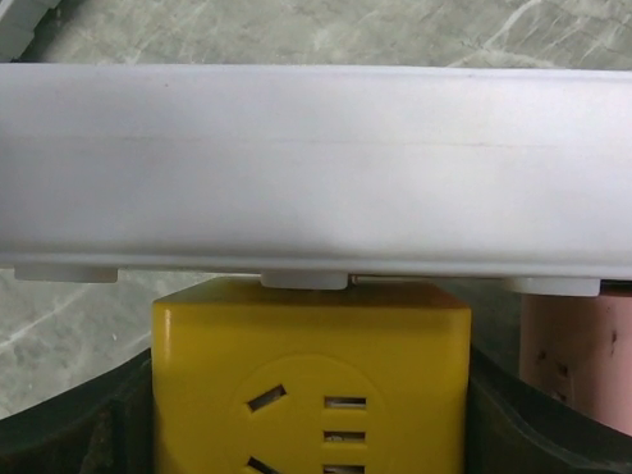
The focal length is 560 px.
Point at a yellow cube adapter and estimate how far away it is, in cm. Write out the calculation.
Location: (308, 379)
Endpoints: (156, 428), (463, 428)
Span in the image = 463 - 156 = 307 px
Actual span ≈ 5.6 cm
Depth = focal length × actual span / span in the image = 560 × 5.6 / 307 = 10.2 cm
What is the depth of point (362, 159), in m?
0.078
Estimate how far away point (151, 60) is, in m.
0.213
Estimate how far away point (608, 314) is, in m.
0.103
